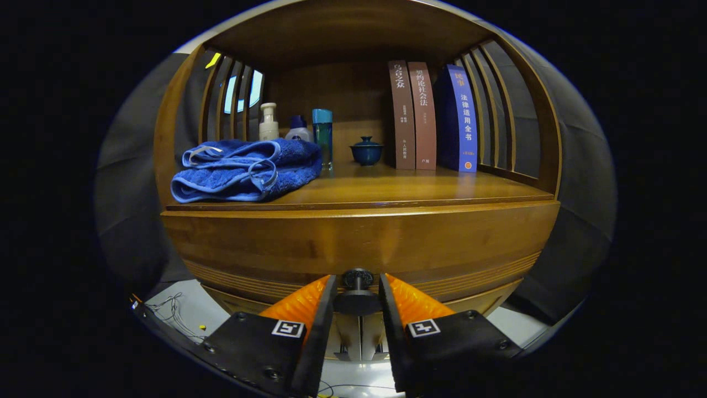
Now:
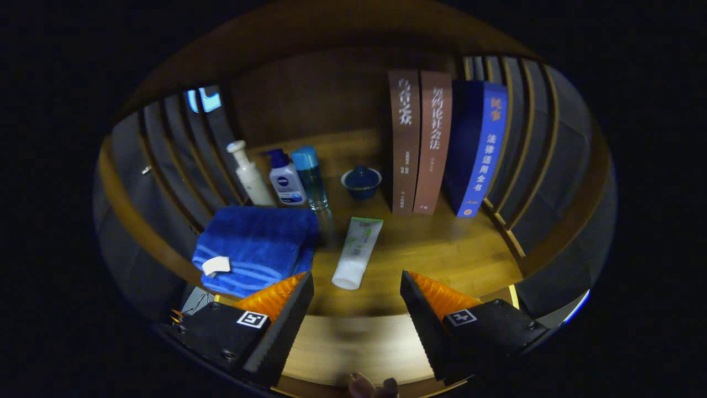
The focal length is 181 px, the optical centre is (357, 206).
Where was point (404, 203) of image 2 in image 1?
[406, 153]
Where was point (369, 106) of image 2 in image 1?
[375, 104]
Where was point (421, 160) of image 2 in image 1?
[415, 114]
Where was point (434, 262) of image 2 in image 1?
[446, 180]
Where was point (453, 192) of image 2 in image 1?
[449, 156]
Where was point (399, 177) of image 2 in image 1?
[399, 128]
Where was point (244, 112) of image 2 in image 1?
[276, 101]
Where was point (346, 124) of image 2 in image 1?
[357, 116]
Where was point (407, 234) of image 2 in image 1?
[412, 172]
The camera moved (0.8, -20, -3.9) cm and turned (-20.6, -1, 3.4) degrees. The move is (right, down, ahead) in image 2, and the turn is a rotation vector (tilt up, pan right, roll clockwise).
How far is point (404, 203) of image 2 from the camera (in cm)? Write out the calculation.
In image 1: (406, 153)
Lens distortion: too large to triangulate
Estimated depth: about 27.3 cm
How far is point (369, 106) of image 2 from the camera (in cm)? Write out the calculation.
In image 1: (375, 104)
Lens distortion: too large to triangulate
Estimated depth: about 30.0 cm
